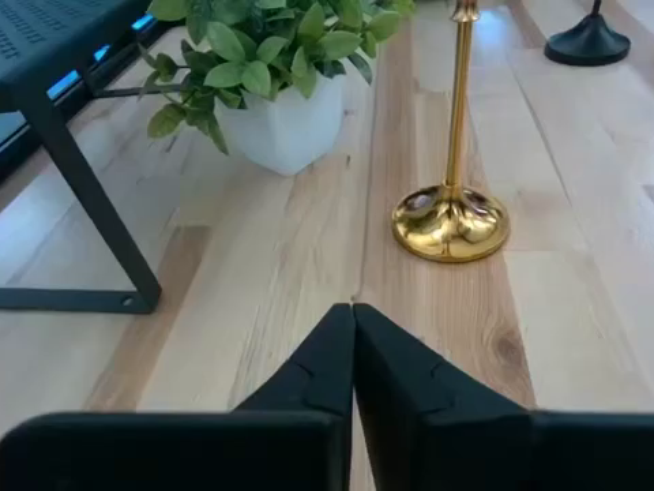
Say which is more distant from the camera: the smooth white pot located at (289, 130) or the gold candle stick holders located at (451, 217).
[A] the smooth white pot
[B] the gold candle stick holders
A
How far is the plant located at (270, 55) from me, looking through this camera?
[A] 23.9 centimeters
[B] 45.9 centimeters
A
how far away is point (525, 303) from the camera in this shot
[A] 22.7 centimeters
[B] 11.5 centimeters
A
